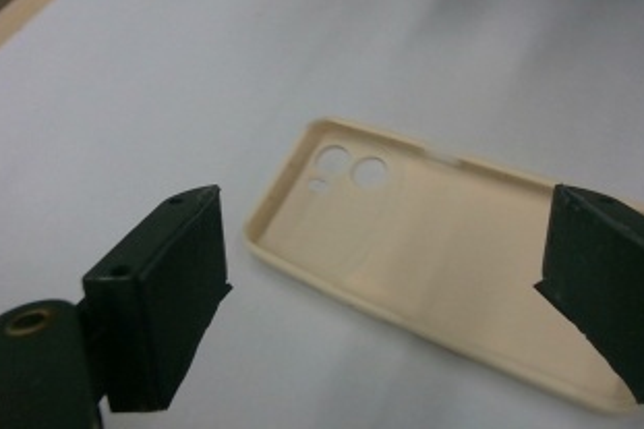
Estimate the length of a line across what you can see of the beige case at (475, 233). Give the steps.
Physical size ≈ 8.3 cm
Opposite edges: (430, 338), (503, 168)
Apparent size = √((503 − 430)² + (338 − 168)²) = 185 px
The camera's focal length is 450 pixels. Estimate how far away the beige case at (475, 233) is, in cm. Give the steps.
Distance = focal length × physical size / apparent size = 450 × 8.3 / 185 = 20.2 cm
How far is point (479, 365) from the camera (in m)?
0.168
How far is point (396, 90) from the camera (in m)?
0.251
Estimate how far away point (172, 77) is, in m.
0.293
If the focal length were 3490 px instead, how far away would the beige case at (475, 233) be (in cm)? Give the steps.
Distance = focal length × physical size / apparent size = 3490 × 8.3 / 185 = 156.6 cm
